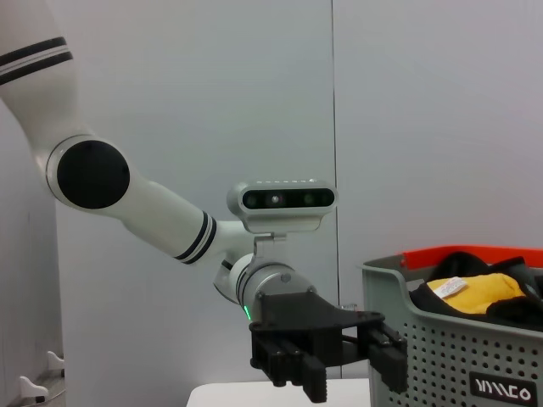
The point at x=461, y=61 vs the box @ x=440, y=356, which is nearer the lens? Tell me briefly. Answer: The box @ x=440, y=356 sits closer.
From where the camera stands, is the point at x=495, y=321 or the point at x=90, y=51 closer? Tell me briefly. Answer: the point at x=495, y=321
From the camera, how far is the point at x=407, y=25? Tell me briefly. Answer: The point at x=407, y=25 sits about 710 millimeters away.
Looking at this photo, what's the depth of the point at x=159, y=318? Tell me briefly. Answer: 731 millimeters from the camera.
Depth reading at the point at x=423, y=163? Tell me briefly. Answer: The camera is 730 millimeters from the point at x=423, y=163.
